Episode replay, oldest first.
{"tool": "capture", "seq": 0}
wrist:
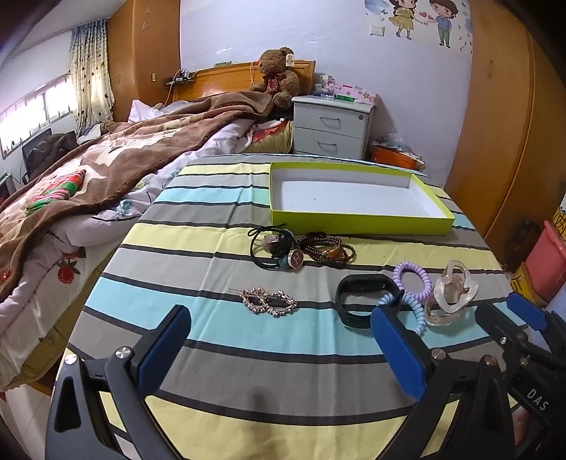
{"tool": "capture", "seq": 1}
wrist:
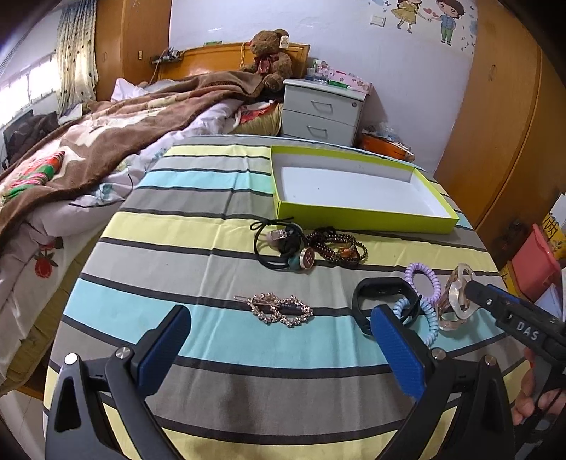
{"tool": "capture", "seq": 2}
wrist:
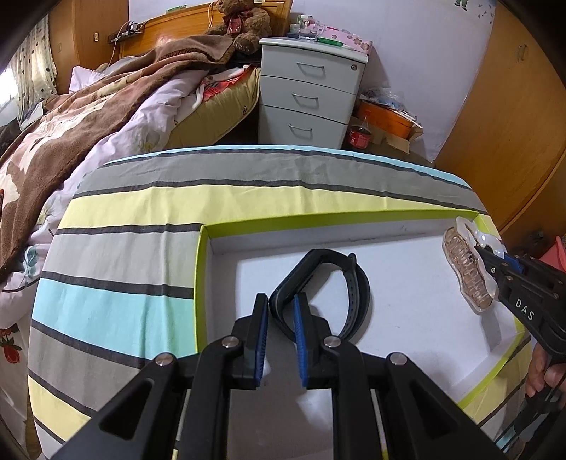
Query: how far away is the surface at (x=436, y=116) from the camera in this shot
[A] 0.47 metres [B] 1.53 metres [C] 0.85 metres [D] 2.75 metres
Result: C
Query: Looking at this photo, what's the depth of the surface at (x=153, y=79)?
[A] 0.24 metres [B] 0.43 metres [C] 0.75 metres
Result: B
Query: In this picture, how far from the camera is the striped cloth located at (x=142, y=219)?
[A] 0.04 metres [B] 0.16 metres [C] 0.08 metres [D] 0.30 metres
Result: B
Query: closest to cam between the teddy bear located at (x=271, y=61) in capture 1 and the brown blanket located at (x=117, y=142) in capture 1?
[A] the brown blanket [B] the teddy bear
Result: A
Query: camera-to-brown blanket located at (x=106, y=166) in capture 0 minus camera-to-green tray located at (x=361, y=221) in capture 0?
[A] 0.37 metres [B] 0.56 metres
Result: A
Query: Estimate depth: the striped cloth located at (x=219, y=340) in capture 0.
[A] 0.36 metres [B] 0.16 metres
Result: B
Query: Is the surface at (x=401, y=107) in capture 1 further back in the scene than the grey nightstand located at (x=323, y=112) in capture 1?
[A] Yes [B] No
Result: A
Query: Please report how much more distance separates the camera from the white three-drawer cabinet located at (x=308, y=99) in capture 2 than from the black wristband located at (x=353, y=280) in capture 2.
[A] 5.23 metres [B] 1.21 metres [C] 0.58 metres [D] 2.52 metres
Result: C
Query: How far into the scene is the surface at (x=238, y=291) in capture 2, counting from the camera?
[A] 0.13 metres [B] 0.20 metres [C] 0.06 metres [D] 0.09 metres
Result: A
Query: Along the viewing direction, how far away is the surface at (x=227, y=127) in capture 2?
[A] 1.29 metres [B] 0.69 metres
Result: B
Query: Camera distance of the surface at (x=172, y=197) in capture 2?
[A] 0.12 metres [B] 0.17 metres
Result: B
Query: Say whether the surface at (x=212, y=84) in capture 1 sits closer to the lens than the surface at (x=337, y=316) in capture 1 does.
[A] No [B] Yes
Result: A
